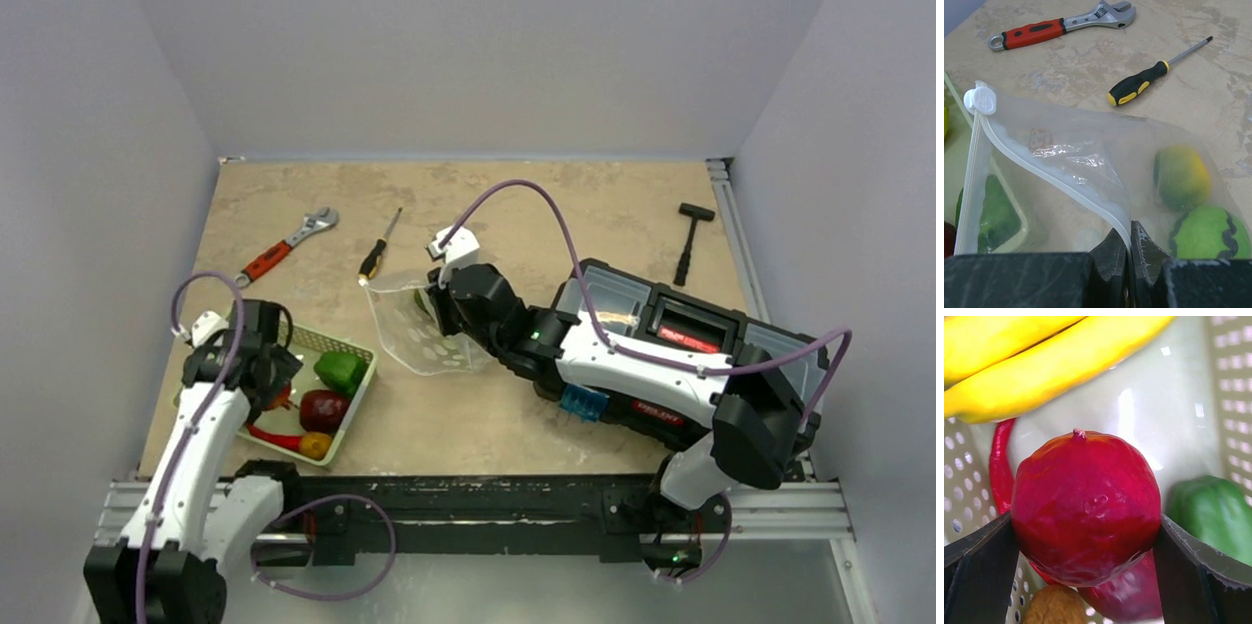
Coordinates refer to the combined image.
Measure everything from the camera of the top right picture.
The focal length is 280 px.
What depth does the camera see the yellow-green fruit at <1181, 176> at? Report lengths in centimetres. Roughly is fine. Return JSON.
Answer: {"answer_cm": 35}
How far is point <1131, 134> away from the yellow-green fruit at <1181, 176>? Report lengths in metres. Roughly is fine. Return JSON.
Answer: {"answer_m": 0.09}
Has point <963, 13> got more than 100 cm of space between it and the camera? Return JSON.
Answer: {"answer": false}
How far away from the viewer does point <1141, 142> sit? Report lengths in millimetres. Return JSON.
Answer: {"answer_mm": 383}
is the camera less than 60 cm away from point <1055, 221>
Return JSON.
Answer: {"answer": true}
